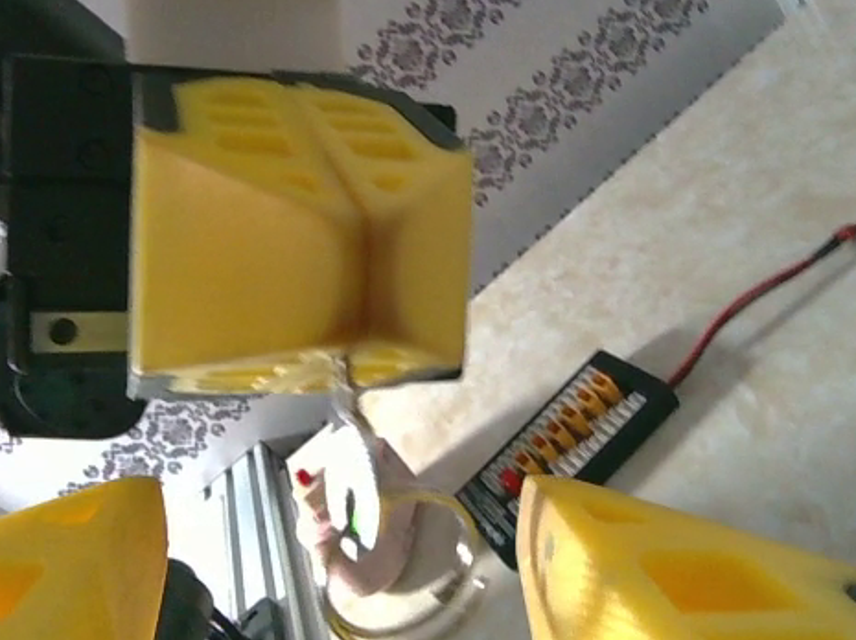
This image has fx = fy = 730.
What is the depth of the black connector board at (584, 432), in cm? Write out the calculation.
Physical size ≈ 13.9 cm
Endpoints: (483, 534), (644, 373)
Apparent size = √((644 − 483)² + (534 − 373)²) = 228 px
Depth = focal length × physical size / apparent size = 730 × 13.9 / 228 = 44.5 cm
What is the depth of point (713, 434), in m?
0.40
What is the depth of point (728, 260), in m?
0.50
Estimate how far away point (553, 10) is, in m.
0.70
